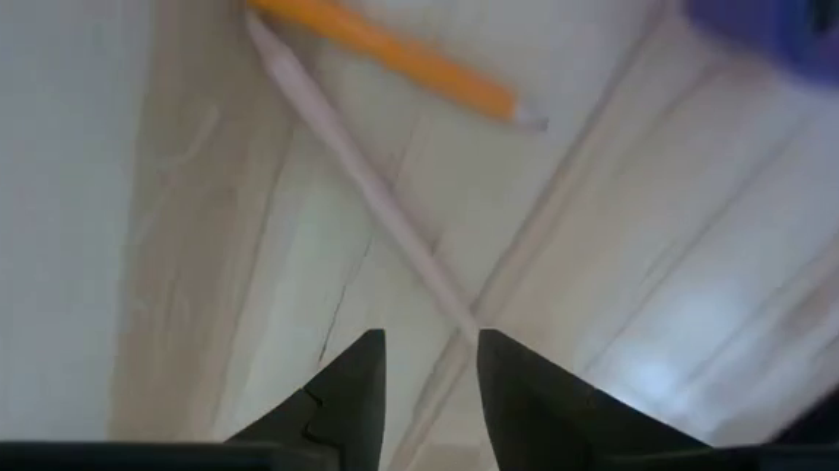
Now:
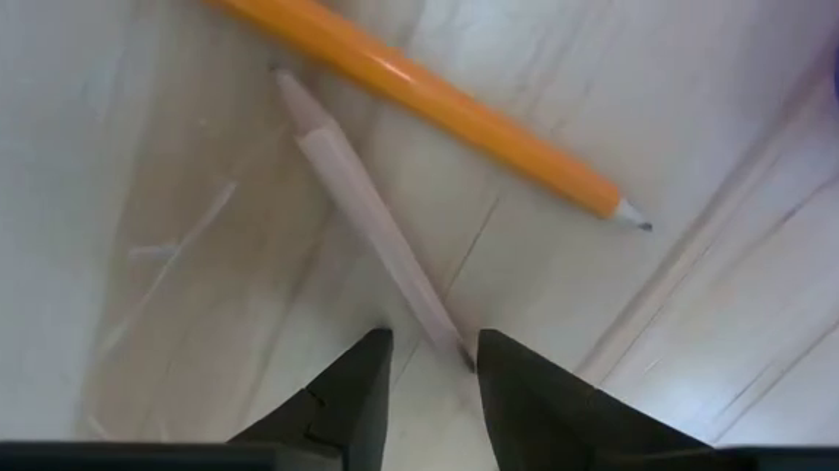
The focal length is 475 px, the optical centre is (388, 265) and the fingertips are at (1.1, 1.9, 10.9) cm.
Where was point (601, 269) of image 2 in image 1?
[513, 164]
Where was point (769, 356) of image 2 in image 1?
[663, 246]
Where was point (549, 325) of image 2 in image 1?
[478, 218]
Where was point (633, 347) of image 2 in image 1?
[547, 236]
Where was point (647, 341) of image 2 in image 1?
[557, 233]
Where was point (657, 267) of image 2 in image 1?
[558, 160]
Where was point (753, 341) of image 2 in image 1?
[650, 232]
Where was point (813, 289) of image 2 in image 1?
[691, 179]
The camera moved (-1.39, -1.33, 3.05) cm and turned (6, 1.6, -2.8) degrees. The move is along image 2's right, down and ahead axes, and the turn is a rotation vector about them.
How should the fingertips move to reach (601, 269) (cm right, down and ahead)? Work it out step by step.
In image 1: (513, 164)
Lens distortion: small
With the camera's turn undone = (513, 164) rotated by (-6, -1.6, 2.8) degrees = (501, 221)
Disparity in x = 501 - 601 = -100 px
Pixels from centre = 501 - 388 = 113 px
Depth = (focal length * move right - pixels from centre * move ahead) / disparity = (475 * (-1.39) - 113 * 3.05) / (-100) = (-660.25 - 344.65) / (-100) = -1004.9 / (-100) = 10.0 cm
Right of the camera = (x - centre x) * depth / focal length = (601 - 388) * 10.0 / 475 = 4.5 cm
Down from the camera = (y - centre y) * depth / focal length = (269 - 265) * 10.0 / 475 = 0.1 cm
From the fingertips = (right, down, depth) - fingertips = (4.5, 0.1, 10.0) - (1.1, 1.9, 10.9) = (3.4, -1.8, -0.9) cm
Between the fingers? no
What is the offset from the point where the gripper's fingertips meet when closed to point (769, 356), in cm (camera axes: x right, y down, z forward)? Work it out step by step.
In image 1: (663, 246)
Lens distortion: small
With the camera's turn undone = (663, 246) rotated by (-6, -1.6, 2.8) degrees = (646, 309)
Disparity in x = 646 - 769 = -123 px
Pixels from centre = 646 - 388 = 258 px
Depth = (focal length * move right - pixels from centre * move ahead) / disparity = (475 * (-1.39) - 258 * 3.05) / (-123) = (-660.25 - 786.9) / (-123) = -1447.15 / (-123) = 11.8 cm
Right of the camera = (x - centre x) * depth / focal length = (769 - 388) * 11.8 / 475 = 9.5 cm
Down from the camera = (y - centre y) * depth / focal length = (356 - 265) * 11.8 / 475 = 2.3 cm
From the fingertips = (right, down, depth) - fingertips = (9.5, 2.3, 11.8) - (1.1, 1.9, 10.9) = (8.4, 0.4, 0.9) cm
Between the fingers? no
